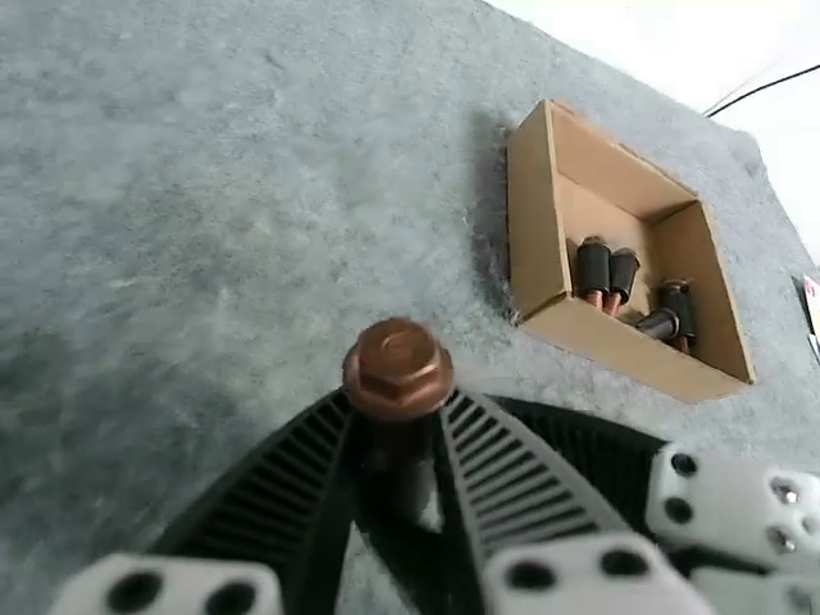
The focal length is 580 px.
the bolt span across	2.1 centimeters
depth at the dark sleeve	12.3 centimeters
